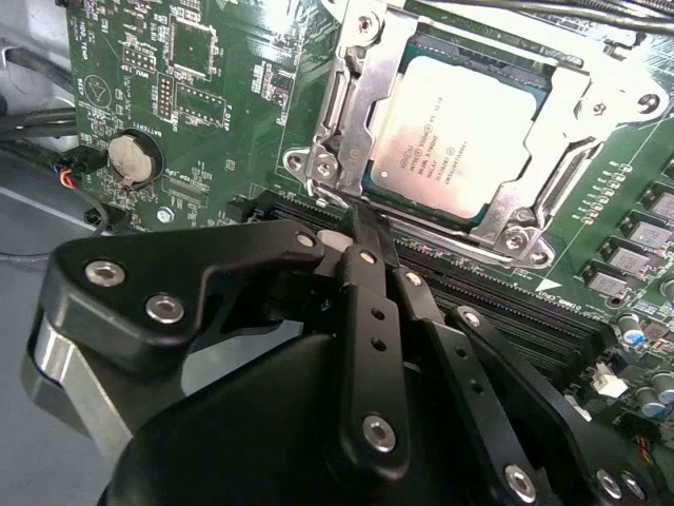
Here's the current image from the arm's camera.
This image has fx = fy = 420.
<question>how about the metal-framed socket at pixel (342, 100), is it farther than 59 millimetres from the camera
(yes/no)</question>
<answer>yes</answer>
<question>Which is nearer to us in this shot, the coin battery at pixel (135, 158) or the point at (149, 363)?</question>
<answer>point at (149, 363)</answer>
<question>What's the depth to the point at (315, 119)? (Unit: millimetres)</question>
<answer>146</answer>
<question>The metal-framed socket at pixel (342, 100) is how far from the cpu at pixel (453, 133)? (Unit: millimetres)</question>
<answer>37</answer>
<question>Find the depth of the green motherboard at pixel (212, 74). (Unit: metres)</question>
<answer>0.148</answer>
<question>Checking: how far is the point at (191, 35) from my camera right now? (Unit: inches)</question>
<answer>5.6</answer>
